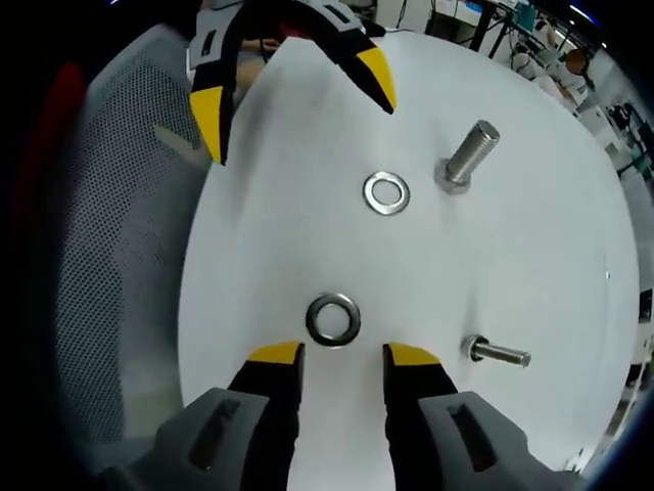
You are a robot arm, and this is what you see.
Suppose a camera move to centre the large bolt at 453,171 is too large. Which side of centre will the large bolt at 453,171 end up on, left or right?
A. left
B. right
A. left
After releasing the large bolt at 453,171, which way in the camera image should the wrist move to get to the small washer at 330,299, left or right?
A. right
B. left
B. left
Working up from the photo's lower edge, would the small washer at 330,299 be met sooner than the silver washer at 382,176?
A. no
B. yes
B. yes
